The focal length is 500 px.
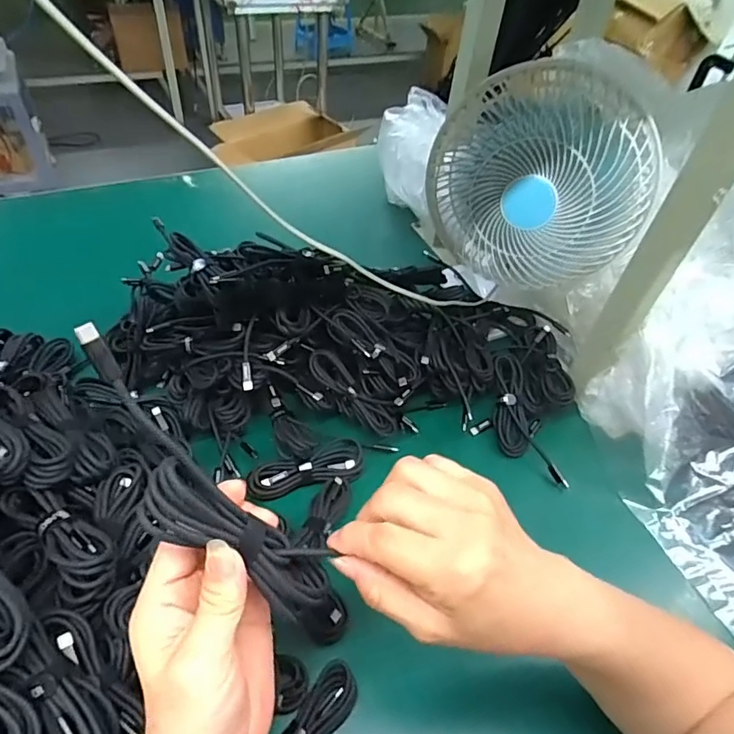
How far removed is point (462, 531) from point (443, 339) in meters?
0.345

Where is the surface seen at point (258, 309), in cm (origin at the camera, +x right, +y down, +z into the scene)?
(-11.1, -5.9, 51.5)

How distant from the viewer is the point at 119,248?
2.475ft

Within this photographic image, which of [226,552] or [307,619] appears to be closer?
[226,552]

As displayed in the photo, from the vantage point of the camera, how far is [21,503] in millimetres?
372

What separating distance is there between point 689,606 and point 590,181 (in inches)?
15.39

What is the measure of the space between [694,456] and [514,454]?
17.2 cm

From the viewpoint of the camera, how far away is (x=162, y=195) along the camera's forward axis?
82.7cm

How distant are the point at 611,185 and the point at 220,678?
1.524 ft

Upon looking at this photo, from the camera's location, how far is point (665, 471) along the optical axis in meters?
0.497

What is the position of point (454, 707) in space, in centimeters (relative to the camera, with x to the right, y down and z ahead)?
(7.8, 30.4, 45.0)

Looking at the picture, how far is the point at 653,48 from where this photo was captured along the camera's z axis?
1952 millimetres

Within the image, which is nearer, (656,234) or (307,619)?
(307,619)

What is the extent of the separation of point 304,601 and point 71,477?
0.233 metres

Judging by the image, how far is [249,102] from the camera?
209.5 cm

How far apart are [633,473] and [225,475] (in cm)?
40.4

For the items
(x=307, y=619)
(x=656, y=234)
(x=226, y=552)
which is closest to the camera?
(x=226, y=552)

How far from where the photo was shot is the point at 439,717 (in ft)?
1.487

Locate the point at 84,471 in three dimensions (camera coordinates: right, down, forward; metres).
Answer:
(-0.216, 0.080, 0.386)

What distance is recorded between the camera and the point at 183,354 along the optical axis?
0.511 metres

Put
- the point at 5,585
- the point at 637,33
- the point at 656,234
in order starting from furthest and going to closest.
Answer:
the point at 637,33
the point at 656,234
the point at 5,585

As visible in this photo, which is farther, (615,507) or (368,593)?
(615,507)

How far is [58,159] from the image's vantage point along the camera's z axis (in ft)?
7.529
